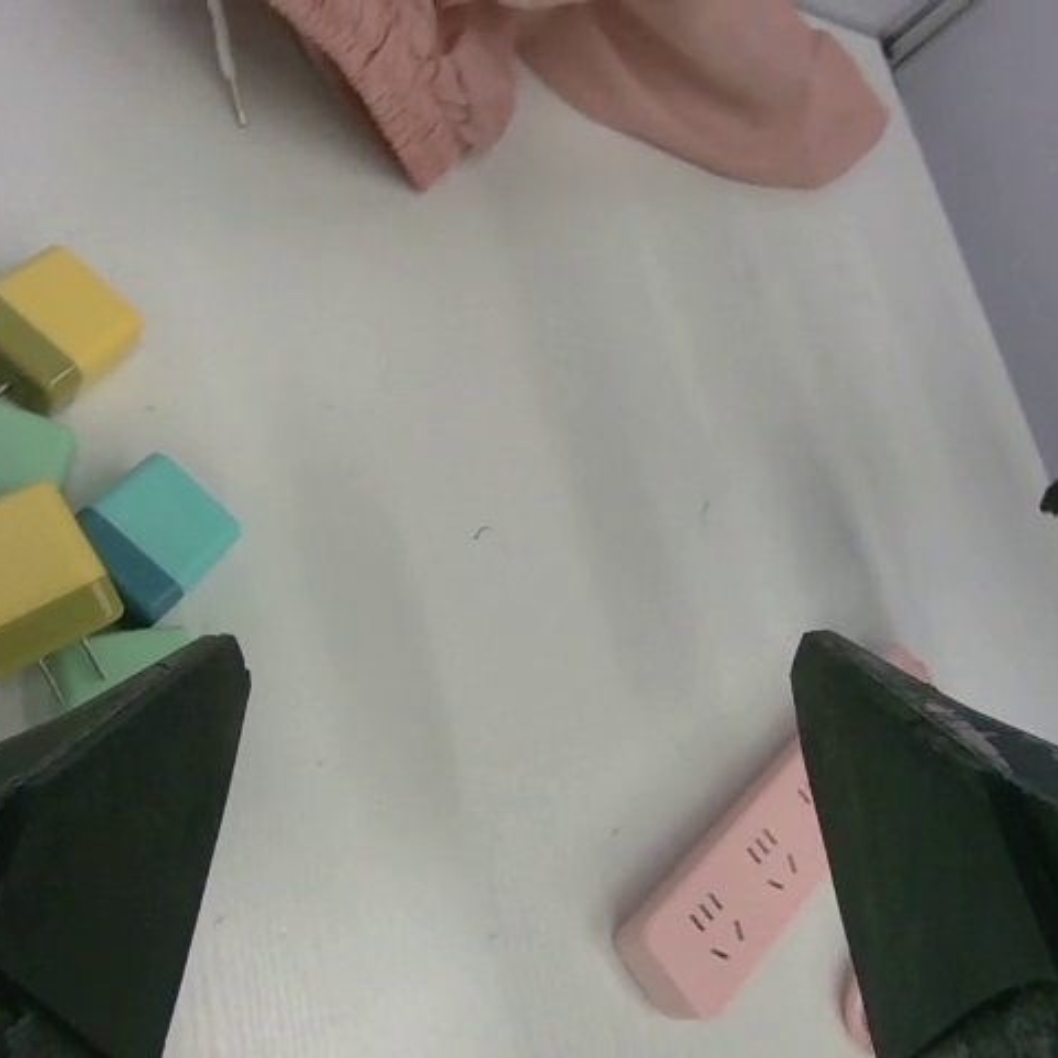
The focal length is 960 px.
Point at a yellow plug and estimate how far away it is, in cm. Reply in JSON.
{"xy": [45, 329], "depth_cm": 30.5}
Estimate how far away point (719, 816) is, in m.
0.427
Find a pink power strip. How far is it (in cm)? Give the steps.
Pixel: (699, 935)
Endpoints: (698, 847), (786, 927)
Span in pixels = sqrt((786 - 698)^2 + (927 - 847)^2) = 119 px
True span: about 4.8 cm
Distance from the camera = focal length * true span / span in pixels = 960 * 4.8 / 119 = 38.7 cm
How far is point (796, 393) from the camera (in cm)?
56.1
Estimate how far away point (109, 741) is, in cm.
10.1
